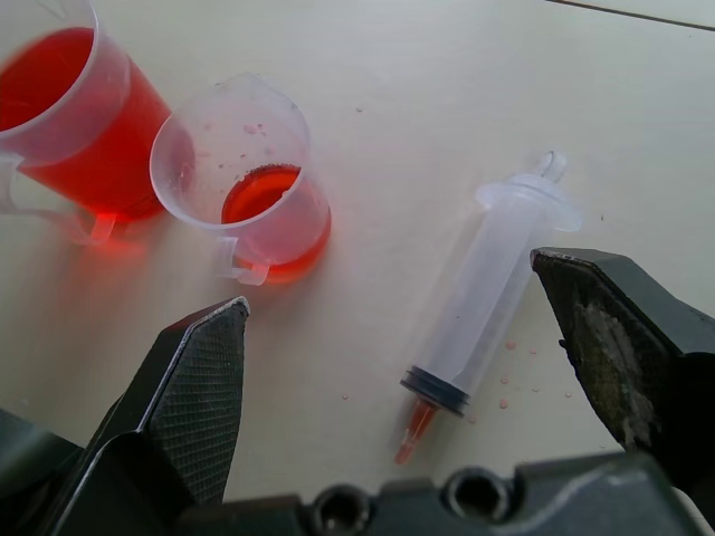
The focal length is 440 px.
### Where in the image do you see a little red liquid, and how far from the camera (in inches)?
(259, 197), 9.8 inches

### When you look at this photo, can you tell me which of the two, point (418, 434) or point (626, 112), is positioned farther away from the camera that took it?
point (626, 112)

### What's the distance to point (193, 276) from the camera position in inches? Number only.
10.4

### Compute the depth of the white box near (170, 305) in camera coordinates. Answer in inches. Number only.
Not in frame.

